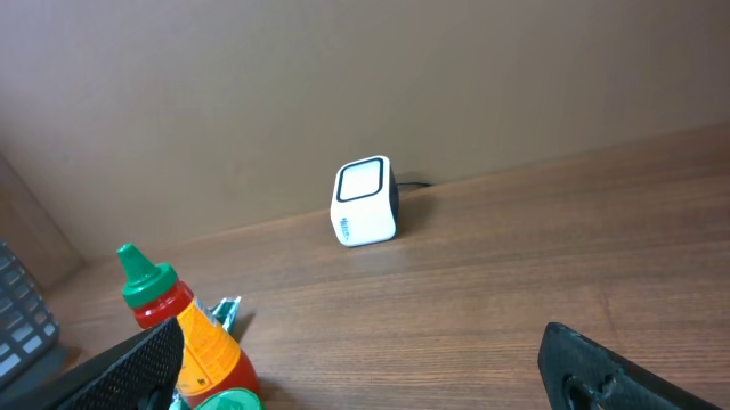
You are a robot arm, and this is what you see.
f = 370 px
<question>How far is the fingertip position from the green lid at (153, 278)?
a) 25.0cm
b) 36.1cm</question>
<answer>a</answer>
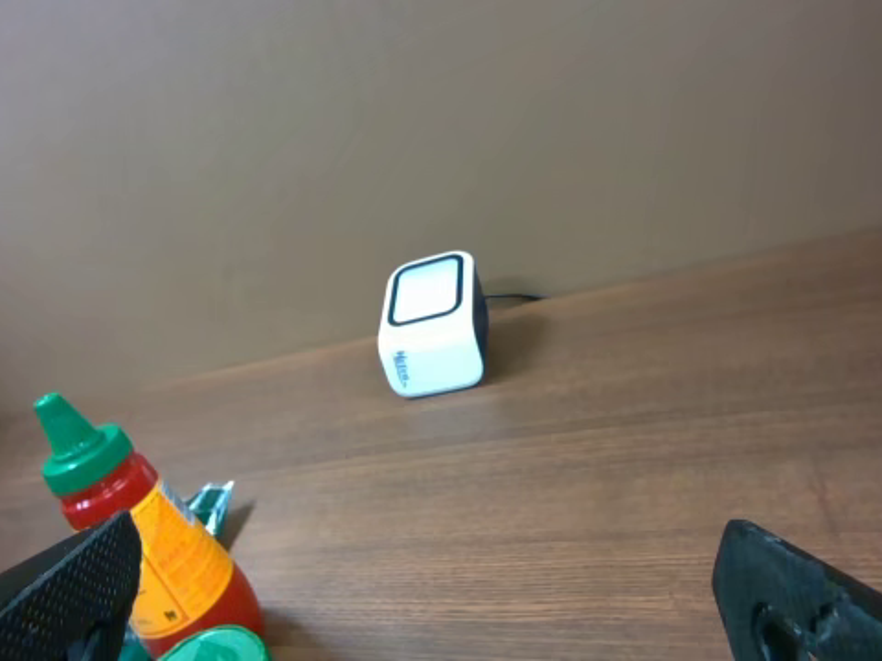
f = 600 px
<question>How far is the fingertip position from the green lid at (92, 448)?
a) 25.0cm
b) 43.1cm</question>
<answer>a</answer>
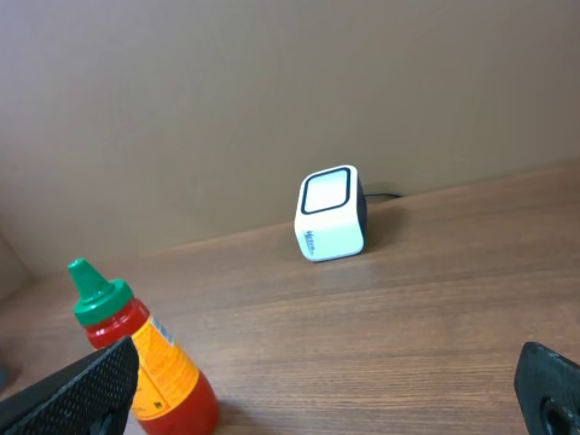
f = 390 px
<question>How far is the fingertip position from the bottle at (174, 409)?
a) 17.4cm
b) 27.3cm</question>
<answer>b</answer>
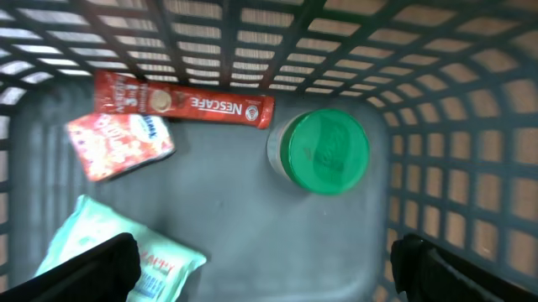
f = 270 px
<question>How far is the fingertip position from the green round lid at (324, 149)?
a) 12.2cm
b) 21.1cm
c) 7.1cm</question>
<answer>a</answer>
